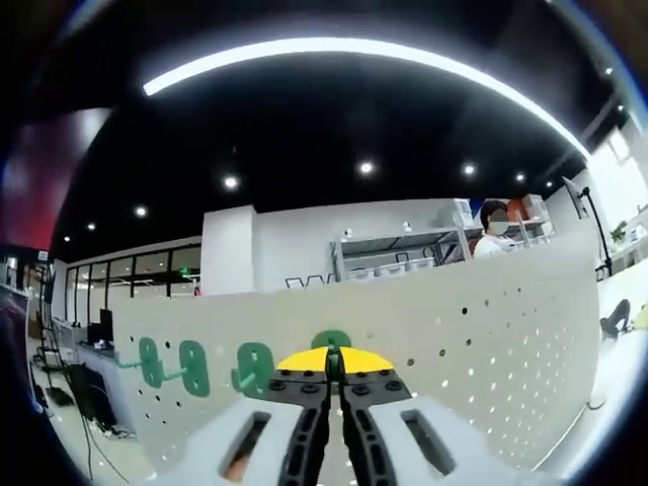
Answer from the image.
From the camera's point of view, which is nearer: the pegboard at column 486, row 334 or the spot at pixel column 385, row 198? the pegboard at column 486, row 334
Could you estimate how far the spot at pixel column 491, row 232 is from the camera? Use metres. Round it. 1.32 metres
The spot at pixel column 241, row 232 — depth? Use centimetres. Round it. 246 centimetres
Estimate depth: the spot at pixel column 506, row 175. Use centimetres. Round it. 290 centimetres
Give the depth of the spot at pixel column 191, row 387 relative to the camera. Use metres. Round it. 0.11 metres
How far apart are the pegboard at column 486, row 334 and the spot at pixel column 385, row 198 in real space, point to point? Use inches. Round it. 128 inches
